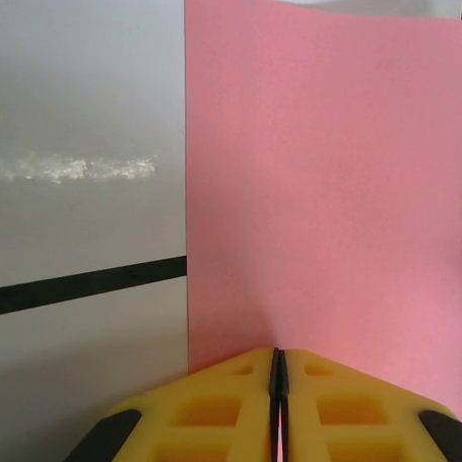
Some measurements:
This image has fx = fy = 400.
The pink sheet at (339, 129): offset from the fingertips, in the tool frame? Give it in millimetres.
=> Move the gripper 15 mm to the right, 48 mm up and 30 mm forward.
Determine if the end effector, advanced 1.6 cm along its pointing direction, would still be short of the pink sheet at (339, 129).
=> yes
